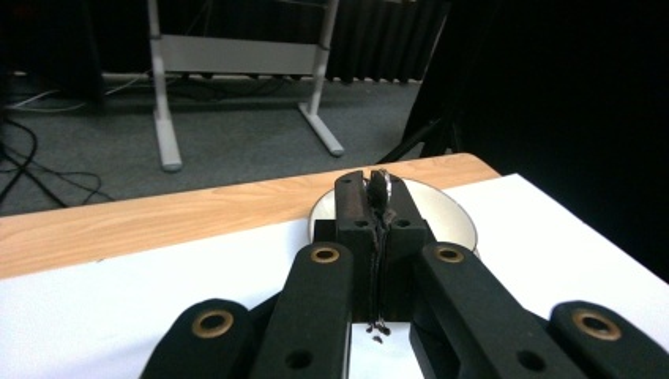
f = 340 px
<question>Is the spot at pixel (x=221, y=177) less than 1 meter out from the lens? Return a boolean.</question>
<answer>False</answer>
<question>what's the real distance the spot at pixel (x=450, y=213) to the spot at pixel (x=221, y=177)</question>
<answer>1.20 meters.</answer>
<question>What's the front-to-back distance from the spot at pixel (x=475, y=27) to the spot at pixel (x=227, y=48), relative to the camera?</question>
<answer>0.32 meters.</answer>
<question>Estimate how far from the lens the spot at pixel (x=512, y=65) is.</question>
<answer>1.17 meters.</answer>
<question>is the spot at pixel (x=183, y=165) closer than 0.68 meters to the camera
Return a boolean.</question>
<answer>False</answer>
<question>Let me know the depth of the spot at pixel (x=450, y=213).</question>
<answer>0.35 meters.</answer>
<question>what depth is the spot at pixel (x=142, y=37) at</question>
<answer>1.79 meters.</answer>
